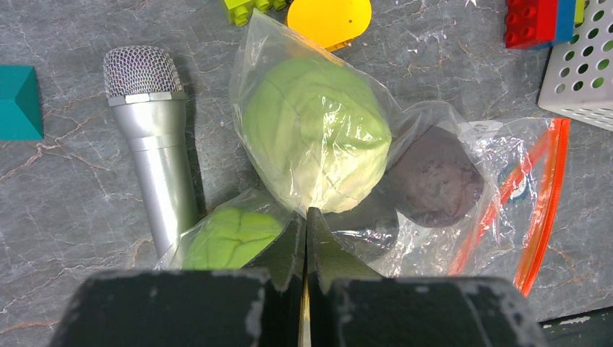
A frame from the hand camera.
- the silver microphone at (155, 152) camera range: 19.6 cm.
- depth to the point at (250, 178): 25.2 cm.
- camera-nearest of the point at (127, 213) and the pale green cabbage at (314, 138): The pale green cabbage at (314, 138).
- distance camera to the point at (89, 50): 21.5 cm.
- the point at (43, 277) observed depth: 22.6 cm.
